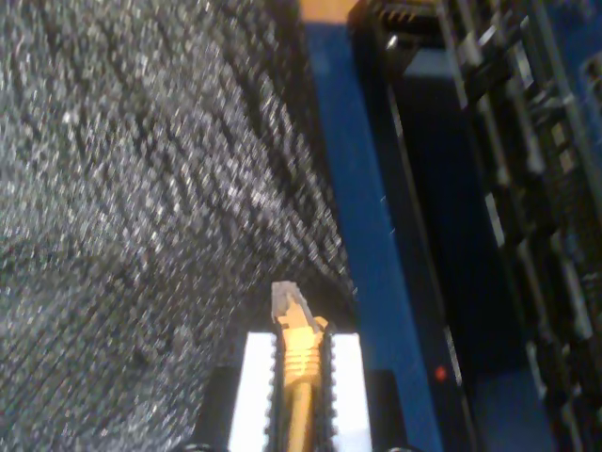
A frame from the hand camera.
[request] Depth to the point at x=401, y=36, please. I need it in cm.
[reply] 58.0
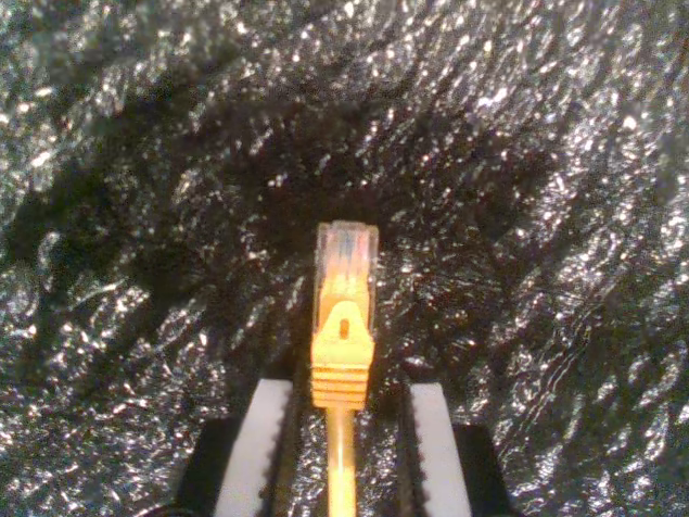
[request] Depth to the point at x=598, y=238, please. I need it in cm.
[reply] 14.0
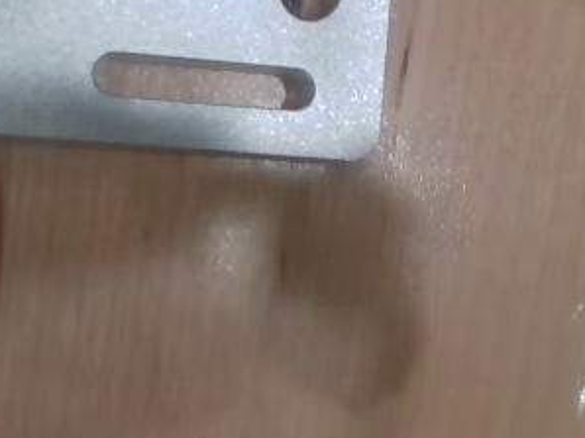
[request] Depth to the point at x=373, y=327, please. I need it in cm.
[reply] 18.0
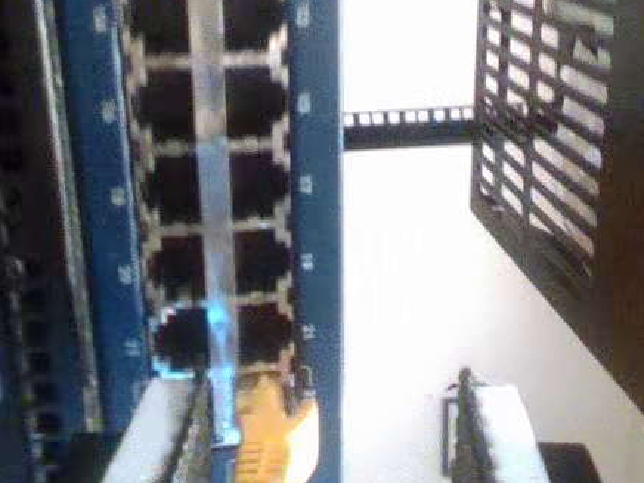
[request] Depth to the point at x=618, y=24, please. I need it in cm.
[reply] 37.2
